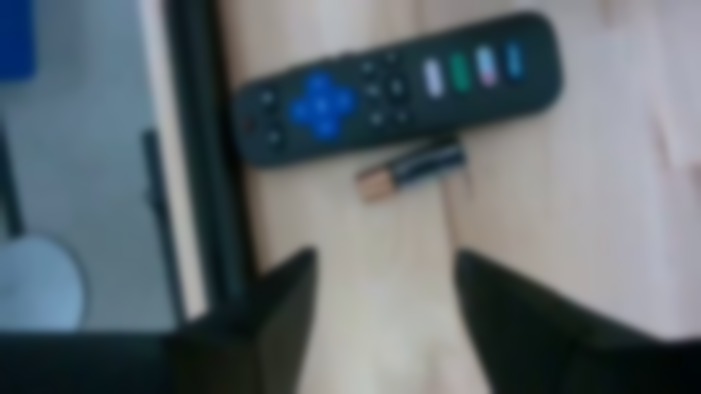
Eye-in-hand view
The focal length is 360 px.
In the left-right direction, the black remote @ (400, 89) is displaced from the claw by 0.8 cm to the right.
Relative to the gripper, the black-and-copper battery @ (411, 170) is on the right.
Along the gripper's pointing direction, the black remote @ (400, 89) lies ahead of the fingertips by 5.4 cm.
